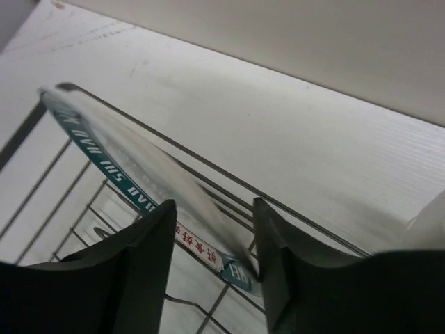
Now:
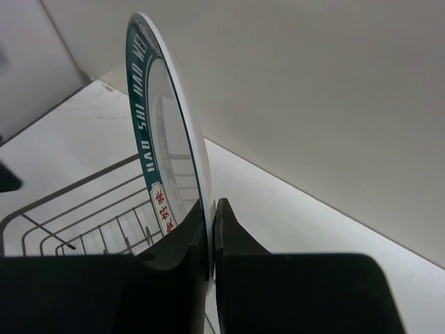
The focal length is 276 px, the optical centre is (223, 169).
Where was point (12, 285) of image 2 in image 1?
on the gripper
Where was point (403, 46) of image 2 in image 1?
out of view
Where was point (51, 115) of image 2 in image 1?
[0, 60]
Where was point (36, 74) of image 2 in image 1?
out of view
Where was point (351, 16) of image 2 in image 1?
out of view
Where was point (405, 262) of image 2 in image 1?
out of view
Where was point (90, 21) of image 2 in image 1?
out of view
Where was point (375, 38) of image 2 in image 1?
out of view
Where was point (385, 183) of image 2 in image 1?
out of view
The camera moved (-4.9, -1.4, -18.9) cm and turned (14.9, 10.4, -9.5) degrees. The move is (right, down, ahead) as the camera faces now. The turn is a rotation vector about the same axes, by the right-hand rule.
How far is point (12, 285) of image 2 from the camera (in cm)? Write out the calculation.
Same point in image 1: it moves with the camera, so can't triangulate
Depth ≈ 3.2 cm
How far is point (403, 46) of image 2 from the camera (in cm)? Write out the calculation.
Same point in image 1: out of view, so can't triangulate
Depth ≈ 22.5 cm
